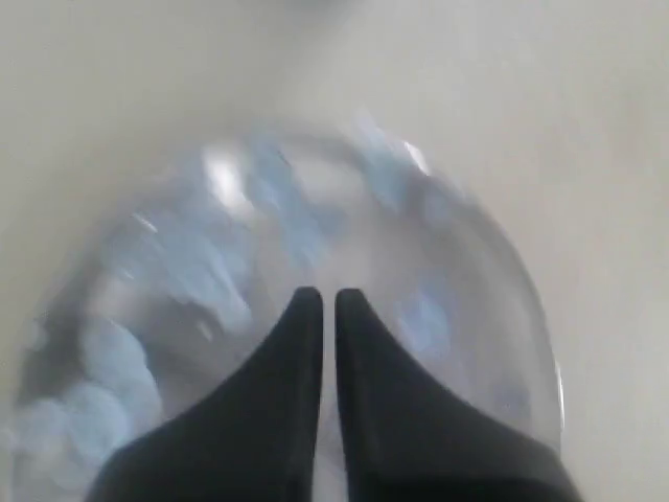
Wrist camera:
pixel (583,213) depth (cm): 19.9
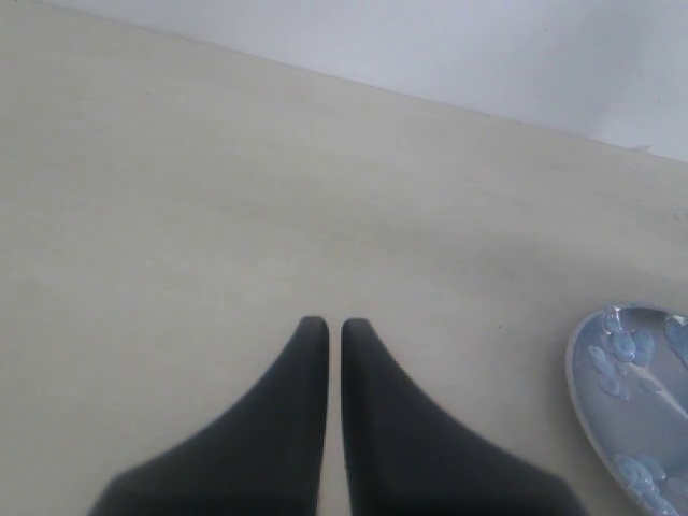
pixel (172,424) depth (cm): 23.1
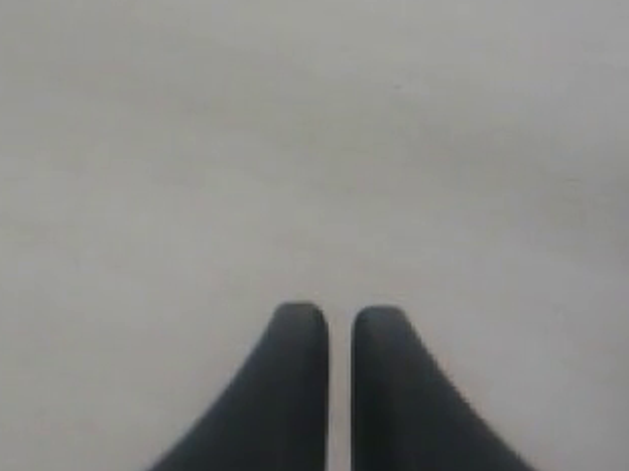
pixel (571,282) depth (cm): 33.0
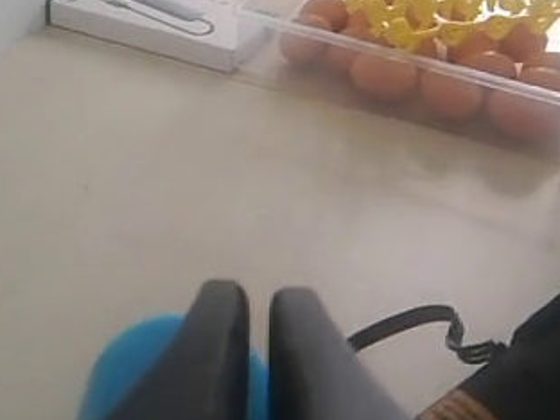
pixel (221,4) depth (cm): 70.0
